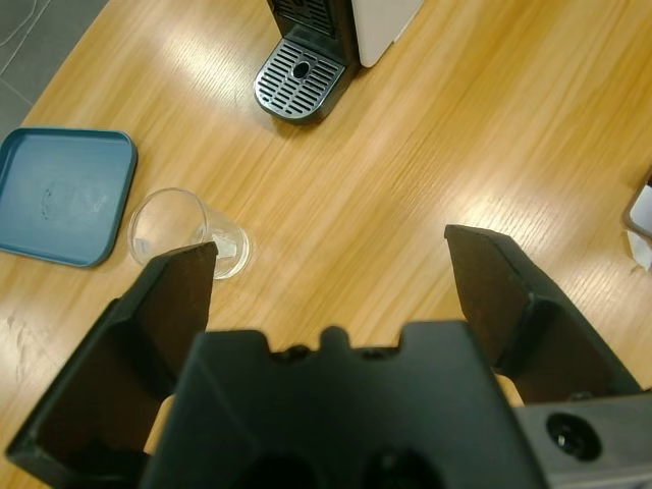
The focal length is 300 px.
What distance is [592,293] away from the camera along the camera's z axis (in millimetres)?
252

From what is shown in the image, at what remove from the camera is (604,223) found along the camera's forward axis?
0.847ft

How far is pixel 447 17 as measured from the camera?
1.032 ft

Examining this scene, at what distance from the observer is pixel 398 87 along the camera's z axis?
12.37 inches

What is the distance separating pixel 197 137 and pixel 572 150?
0.389 m

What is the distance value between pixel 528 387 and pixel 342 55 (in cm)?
31.6

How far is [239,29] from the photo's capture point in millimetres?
367

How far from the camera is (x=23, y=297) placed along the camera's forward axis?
1.216 feet

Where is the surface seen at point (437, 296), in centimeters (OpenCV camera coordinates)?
(9.6, 3.0, 27.7)

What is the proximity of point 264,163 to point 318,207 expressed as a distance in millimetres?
82

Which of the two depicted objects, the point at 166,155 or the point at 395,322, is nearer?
the point at 395,322

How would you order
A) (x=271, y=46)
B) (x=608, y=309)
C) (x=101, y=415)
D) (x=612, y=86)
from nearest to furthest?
1. (x=101, y=415)
2. (x=608, y=309)
3. (x=612, y=86)
4. (x=271, y=46)

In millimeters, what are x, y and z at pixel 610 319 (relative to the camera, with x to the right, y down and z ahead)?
(230, 46, 247)

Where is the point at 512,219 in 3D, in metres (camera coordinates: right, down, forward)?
(0.163, -0.040, 0.273)

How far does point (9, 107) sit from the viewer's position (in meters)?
1.559

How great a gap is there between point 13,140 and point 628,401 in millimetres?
643

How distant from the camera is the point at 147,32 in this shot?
1.302 feet

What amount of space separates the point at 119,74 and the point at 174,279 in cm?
46.1

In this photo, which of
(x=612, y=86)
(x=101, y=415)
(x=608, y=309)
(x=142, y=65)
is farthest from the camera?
(x=142, y=65)

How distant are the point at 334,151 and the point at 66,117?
15.05 inches

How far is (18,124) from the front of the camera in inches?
59.85

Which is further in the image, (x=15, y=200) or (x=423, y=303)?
(x=15, y=200)

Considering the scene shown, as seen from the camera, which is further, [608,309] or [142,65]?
[142,65]
